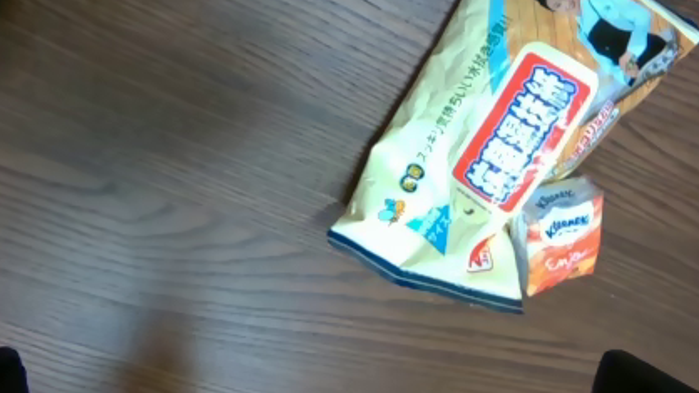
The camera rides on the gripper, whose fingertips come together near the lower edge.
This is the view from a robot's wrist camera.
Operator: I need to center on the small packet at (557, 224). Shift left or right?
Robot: Right
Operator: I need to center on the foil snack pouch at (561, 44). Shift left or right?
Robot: Right
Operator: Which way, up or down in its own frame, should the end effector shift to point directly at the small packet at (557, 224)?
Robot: Down
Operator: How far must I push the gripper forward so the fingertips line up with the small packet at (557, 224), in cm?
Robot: 22.8 centimetres
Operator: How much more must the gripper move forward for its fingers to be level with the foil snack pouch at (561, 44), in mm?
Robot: 256 millimetres
